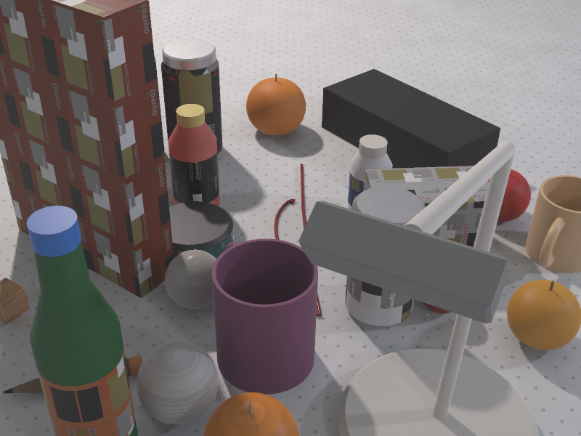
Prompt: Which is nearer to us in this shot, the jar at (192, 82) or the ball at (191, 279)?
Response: Going with the ball.

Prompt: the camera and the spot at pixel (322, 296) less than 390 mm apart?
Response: no

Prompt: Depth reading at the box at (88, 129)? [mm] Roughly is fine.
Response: It's roughly 668 mm from the lens.

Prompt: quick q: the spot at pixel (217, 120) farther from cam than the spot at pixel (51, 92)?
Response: yes

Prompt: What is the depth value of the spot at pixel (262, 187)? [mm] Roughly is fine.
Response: It's roughly 917 mm from the lens.

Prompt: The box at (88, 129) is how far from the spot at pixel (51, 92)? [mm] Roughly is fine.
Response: Estimated: 49 mm.

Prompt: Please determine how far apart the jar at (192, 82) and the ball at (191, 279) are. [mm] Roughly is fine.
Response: It comes to 284 mm.

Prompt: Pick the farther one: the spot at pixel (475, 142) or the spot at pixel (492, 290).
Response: I think the spot at pixel (475, 142).

